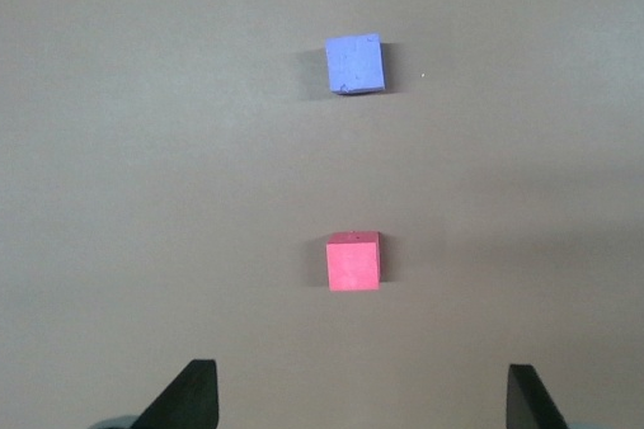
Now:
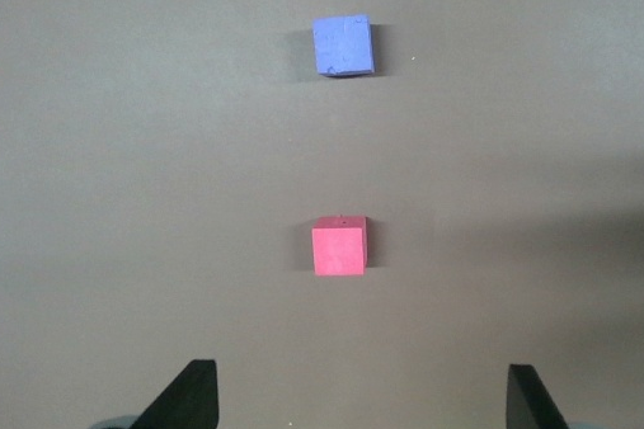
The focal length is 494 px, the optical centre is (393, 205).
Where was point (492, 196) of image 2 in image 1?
[502, 209]
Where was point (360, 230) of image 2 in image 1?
[373, 245]
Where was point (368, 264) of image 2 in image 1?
[383, 279]
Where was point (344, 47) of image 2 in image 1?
[357, 65]
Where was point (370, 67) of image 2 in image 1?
[381, 85]
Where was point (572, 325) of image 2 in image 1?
[584, 336]
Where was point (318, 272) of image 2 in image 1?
[332, 287]
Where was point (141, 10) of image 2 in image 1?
[156, 33]
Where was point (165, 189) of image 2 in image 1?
[179, 208]
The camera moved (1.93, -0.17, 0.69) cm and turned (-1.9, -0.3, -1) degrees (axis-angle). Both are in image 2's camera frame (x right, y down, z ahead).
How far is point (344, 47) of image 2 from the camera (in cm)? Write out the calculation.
Same point in image 1: (357, 65)
Lens distortion: small
Without the rotation = (357, 65) rotated by (1.9, 0.3, 1) degrees = (362, 47)
Shift in x = 362 - 344 = 18 px
Pixels from centre = 362 - 393 = -31 px
Depth = (focal length · move right - pixels from centre · move ahead) / shift = (494 · 1.93 - (-31) · 0.69) / 18 = (953.42 - (-21.39)) / 18 = 974.81 / 18 = 54.2 cm
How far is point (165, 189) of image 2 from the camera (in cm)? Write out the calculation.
Same point in image 1: (179, 208)
Lens distortion: small
Without the rotation = (179, 208) rotated by (1.9, 0.3, 1) degrees = (182, 188)
Shift in x = 182 - 165 = 17 px
Pixels from centre = 182 - 393 = -211 px
Depth = (focal length · move right - pixels from centre · move ahead) / shift = (494 · 1.93 - (-211) · 0.69) / 17 = (953.42 - (-145.59)) / 17 = 1099.01 / 17 = 64.6 cm
